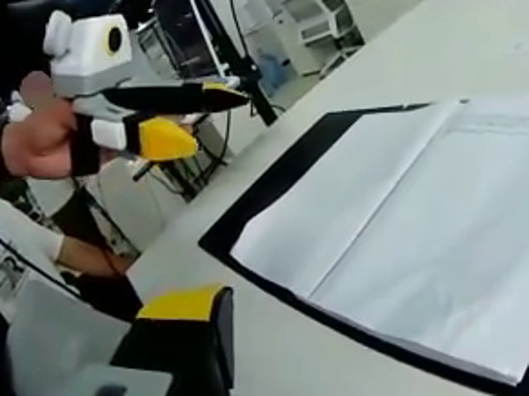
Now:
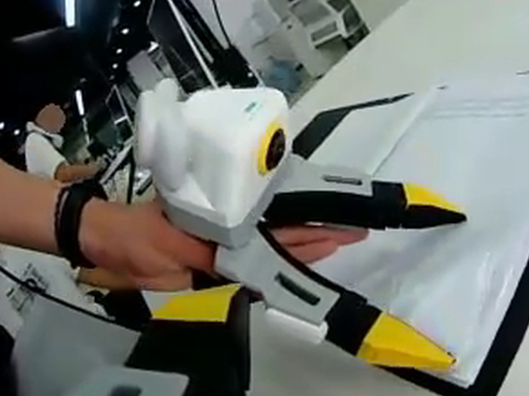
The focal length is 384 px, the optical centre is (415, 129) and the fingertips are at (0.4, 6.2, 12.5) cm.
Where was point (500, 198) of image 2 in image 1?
out of view
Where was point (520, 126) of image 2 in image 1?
out of view
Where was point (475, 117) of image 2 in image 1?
[500, 133]
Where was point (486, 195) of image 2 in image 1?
[516, 209]
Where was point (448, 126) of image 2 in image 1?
[473, 139]
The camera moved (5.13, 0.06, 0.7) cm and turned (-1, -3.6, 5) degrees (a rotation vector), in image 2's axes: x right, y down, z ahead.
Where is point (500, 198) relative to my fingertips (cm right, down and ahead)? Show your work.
Same point in image 1: out of view, so can't triangulate
Depth by eye ≈ 26.5 cm
Right of the camera ≈ 6.1 cm
Down from the camera ≈ 4.9 cm
Offset = (right, down, depth) - fingertips = (6.1, 4.9, 26.5) - (0.4, 6.2, 12.5) = (5.7, -1.3, 14.0) cm
Between the fingers? no
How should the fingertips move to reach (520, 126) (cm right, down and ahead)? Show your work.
Same point in image 1: out of view, so can't triangulate
Depth by eye ≈ 32.4 cm
Right of the camera ≈ 9.1 cm
Down from the camera ≈ -0.3 cm
Offset = (right, down, depth) - fingertips = (9.1, -0.3, 32.4) - (0.4, 6.2, 12.5) = (8.7, -6.5, 19.9) cm
Between the fingers? no
